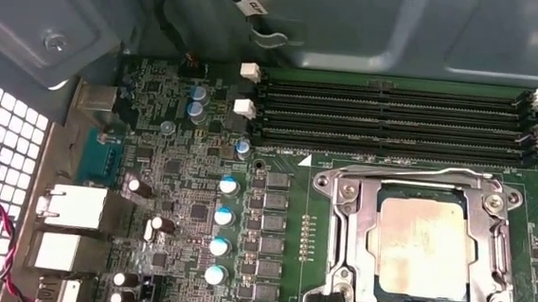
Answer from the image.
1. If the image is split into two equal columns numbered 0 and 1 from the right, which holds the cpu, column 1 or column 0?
column 0
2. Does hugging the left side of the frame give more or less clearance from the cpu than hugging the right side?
more
